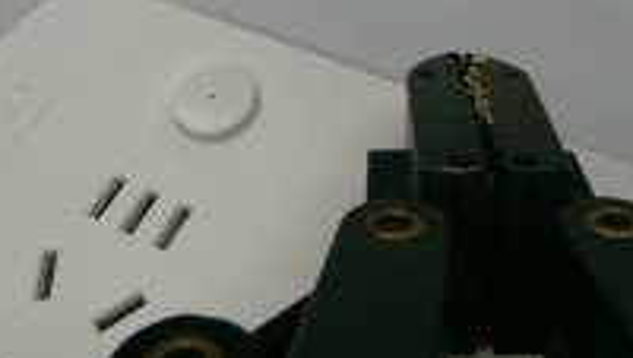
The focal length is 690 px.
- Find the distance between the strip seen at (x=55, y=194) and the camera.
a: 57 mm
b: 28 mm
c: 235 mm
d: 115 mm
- d
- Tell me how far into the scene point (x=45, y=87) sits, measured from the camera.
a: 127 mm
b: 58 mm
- a
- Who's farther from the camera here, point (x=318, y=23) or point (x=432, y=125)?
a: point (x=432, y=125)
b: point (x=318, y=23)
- b
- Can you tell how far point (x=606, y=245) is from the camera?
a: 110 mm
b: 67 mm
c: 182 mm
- b
